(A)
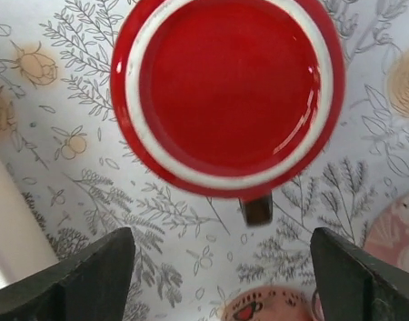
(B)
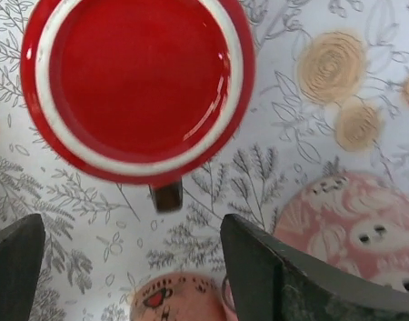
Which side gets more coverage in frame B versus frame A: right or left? right
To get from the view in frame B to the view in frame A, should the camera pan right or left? left
